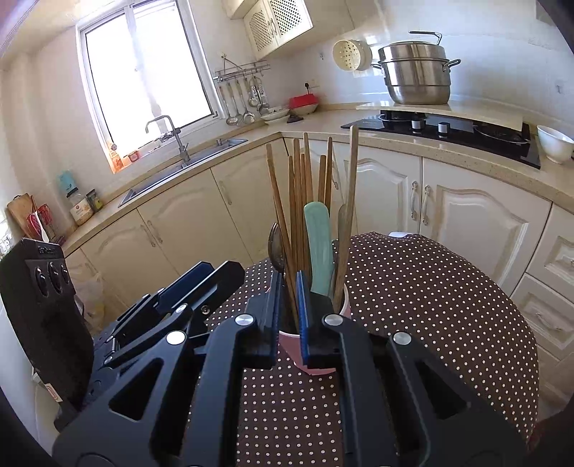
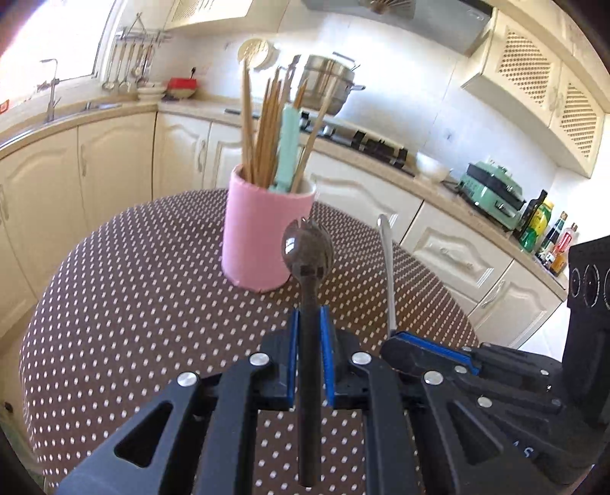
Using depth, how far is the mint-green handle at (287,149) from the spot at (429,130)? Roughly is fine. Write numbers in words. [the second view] forty-four inches
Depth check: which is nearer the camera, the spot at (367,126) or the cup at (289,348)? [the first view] the cup at (289,348)
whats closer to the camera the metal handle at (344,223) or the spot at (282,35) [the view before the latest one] the metal handle at (344,223)
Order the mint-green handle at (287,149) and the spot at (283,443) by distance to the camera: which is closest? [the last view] the spot at (283,443)
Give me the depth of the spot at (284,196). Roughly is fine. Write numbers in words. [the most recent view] seven inches
